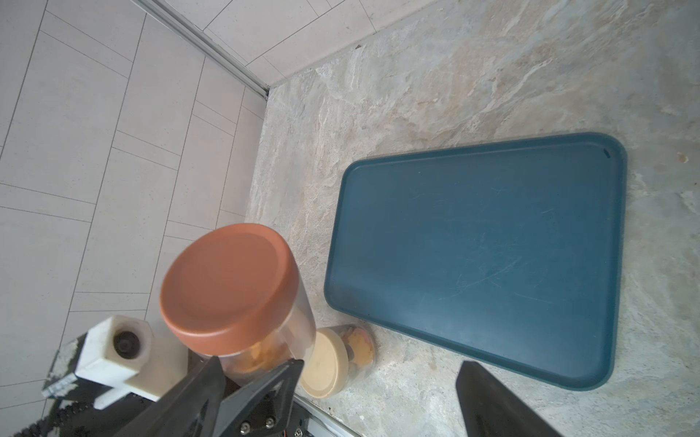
(1) Keeping the gripper fixed, which way in the image must the lid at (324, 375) be moved to line up with it: left or right?
Solution: right
(2) Gripper should close in on the lid. Down or up in the image?
Solution: down
(3) Given a maximum fingertip travel of 120 mm, is the jar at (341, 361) out of reach of the gripper?
Solution: Yes.
